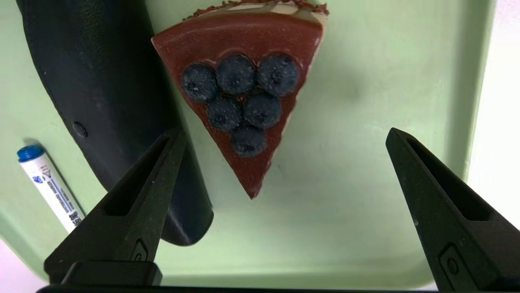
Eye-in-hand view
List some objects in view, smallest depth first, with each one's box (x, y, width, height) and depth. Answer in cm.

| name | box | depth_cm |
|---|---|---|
| chocolate blueberry cake slice | [152, 0, 176, 199] | 10.1 |
| black leather sheath | [17, 0, 196, 245] | 11.9 |
| white blue-capped marker | [17, 145, 67, 88] | 19.0 |
| light green tray | [0, 0, 494, 289] | 19.1 |

